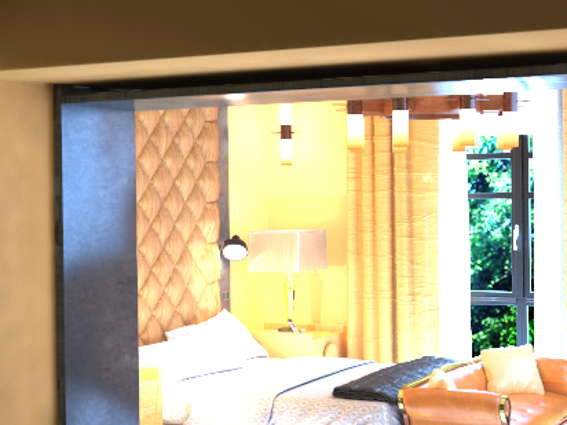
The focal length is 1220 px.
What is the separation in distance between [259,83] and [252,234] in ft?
13.7

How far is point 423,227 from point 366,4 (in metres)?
4.99

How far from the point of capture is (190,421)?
713cm

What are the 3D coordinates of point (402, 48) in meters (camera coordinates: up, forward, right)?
(0.58, 4.30, 0.42)

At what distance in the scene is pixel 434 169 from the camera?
897 cm

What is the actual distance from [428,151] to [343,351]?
1688mm

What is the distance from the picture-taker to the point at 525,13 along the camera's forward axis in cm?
389

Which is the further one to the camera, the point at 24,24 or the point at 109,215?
the point at 109,215

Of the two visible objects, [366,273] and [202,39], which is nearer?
[202,39]

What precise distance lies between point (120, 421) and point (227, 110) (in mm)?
3753

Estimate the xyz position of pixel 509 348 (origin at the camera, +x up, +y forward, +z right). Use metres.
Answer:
(-0.88, 7.87, 1.46)

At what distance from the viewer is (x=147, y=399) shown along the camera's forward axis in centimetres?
701

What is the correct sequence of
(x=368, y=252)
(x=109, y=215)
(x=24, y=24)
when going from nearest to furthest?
(x=24, y=24) < (x=109, y=215) < (x=368, y=252)

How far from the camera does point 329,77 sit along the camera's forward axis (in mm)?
5308

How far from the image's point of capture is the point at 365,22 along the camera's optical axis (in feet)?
13.6

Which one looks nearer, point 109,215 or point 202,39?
point 202,39

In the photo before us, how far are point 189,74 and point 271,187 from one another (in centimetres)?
468

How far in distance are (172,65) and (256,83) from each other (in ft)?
1.31

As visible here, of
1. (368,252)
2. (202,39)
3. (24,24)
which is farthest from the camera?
(368,252)

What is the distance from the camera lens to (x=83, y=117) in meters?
5.58

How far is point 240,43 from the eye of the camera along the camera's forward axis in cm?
438

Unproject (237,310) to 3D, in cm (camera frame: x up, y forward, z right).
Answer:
(-75, 934, -35)

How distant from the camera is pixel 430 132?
29.4 feet
